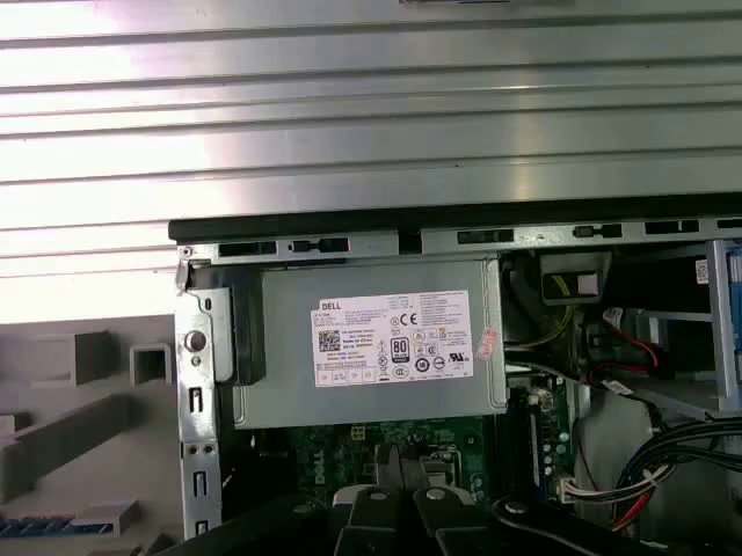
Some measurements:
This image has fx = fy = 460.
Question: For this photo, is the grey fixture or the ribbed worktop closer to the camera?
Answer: The grey fixture is closer.

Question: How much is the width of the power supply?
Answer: About 10.8 cm across.

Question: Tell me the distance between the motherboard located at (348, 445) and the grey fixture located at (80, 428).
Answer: About 18.9 cm.

